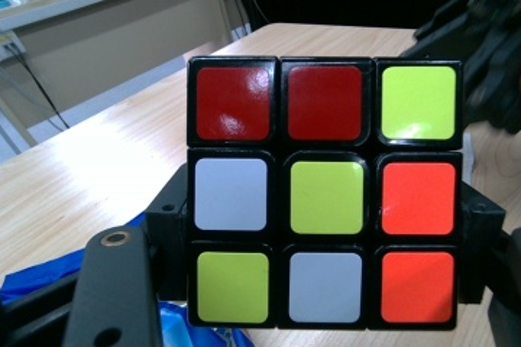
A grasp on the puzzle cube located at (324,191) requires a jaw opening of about 61mm.
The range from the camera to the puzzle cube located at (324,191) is 69mm.
